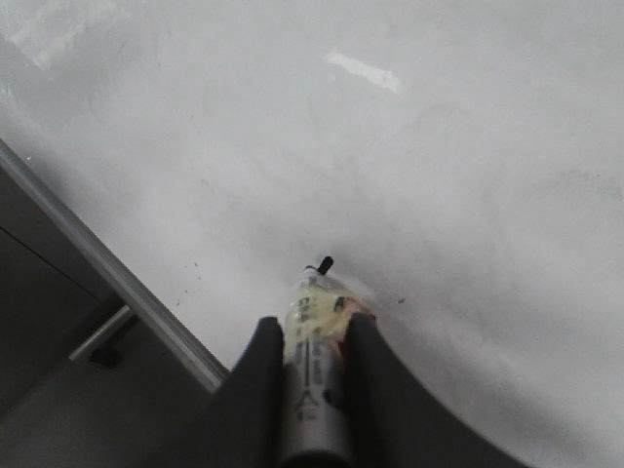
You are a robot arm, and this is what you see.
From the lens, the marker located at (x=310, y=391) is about 91mm away.
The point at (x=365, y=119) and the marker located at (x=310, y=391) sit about 120mm from each other.
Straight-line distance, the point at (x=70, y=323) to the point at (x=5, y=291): 215mm.
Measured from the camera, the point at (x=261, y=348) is 95mm away.
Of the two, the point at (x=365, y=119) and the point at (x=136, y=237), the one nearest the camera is the point at (x=365, y=119).
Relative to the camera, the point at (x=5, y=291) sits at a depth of 987mm.
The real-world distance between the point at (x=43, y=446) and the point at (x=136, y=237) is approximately 1201mm.
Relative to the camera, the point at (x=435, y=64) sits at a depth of 165mm.
